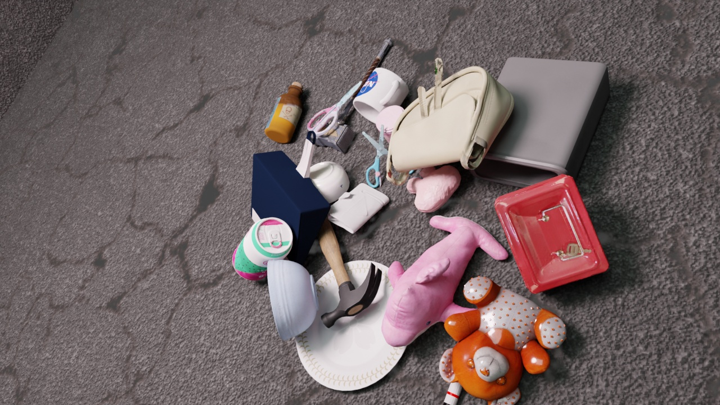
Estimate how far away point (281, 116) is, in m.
1.25
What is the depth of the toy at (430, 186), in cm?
99.9
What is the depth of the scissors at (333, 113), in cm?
118.6
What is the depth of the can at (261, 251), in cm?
104.9
